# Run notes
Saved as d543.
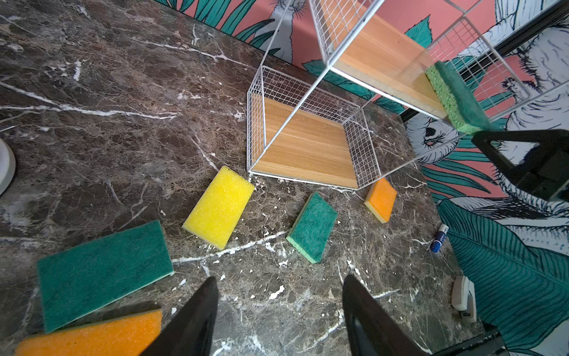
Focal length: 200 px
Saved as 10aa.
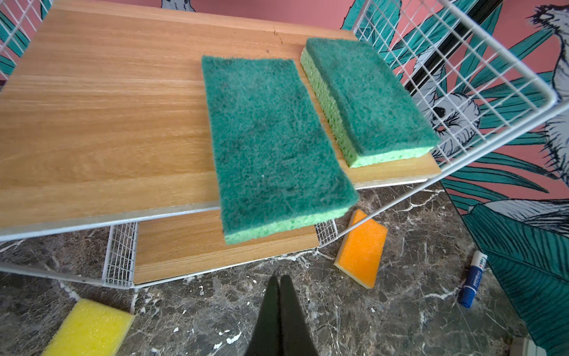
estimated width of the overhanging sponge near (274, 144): 0.067 metres
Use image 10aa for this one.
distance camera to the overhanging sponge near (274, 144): 0.112 metres
